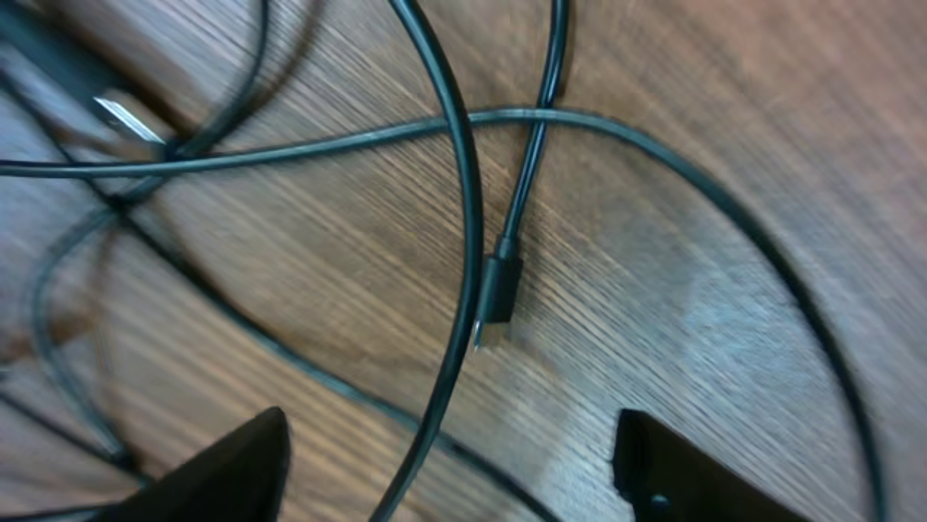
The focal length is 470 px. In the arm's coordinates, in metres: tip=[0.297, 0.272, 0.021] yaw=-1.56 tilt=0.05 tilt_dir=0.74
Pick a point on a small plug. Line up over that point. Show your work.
Small plug: at (503, 263)
Going straight down, the gripper lands at: (463, 345)
Error right in the image: about 0.009 m
Error up in the image: about 0.026 m
Image right, in the arm's axes = (cos(yaw), sin(yaw)) = (cos(-1.56), sin(-1.56)) = (0.011, -1.000)
Image up, in the arm's axes = (-sin(yaw), cos(yaw)) = (1.000, 0.011)
Move = error right * image right + error up * image up = 0.009 * (0.011, -1.000) + 0.026 * (1.000, 0.011) = (0.026, -0.009) m
Target = tip + move = (0.297, 0.272) + (0.026, -0.009) = (0.323, 0.263) m
Distance to move = sqrt(0.026^2 + (-0.009)^2) = 0.028 m
Lined up to begin with (within 0.02 m)? 0.028 >= 0.02, so no
